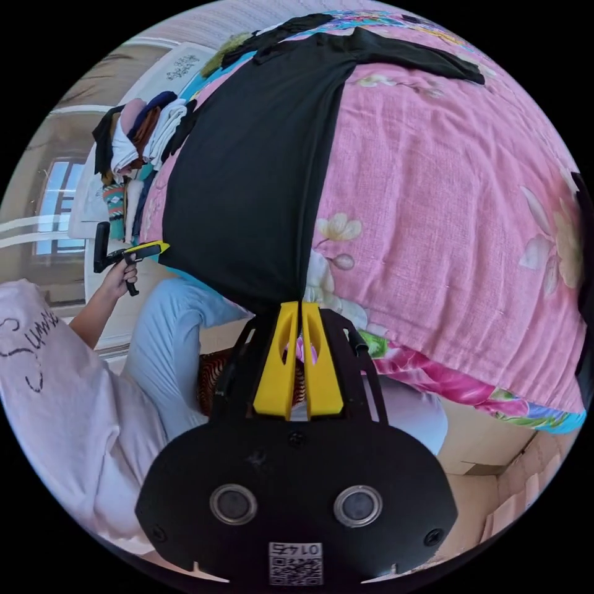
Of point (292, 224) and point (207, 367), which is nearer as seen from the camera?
point (292, 224)

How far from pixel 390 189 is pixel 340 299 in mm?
116

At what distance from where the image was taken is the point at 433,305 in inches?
4.79

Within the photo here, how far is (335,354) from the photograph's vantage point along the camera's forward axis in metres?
0.079

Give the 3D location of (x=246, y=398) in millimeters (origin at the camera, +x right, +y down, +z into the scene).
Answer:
(-20, 38, 61)

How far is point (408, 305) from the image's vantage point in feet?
0.439

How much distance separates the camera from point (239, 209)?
8.05 inches

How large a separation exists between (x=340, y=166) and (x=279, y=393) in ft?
0.644

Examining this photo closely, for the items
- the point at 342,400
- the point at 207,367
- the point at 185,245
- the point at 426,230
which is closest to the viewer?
the point at 342,400

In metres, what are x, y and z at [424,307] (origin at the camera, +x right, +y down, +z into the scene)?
(0.108, 0.003, 0.126)

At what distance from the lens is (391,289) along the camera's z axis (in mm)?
138

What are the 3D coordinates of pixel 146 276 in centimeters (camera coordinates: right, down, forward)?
(-140.2, -24.7, 122.3)

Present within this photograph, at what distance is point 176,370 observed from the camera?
33.4 cm

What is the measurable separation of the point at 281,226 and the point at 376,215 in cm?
10.0

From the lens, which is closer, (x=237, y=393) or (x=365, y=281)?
(x=237, y=393)

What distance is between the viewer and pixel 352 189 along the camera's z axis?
0.139 meters

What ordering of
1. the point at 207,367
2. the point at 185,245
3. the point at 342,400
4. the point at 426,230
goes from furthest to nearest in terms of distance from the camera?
the point at 207,367, the point at 185,245, the point at 426,230, the point at 342,400

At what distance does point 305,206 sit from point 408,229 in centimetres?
9.9

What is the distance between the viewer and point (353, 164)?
0.437ft

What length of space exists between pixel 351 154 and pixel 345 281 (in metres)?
0.131

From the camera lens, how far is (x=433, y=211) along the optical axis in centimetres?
10.6

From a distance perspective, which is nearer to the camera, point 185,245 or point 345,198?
point 345,198

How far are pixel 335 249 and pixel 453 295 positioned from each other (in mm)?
115
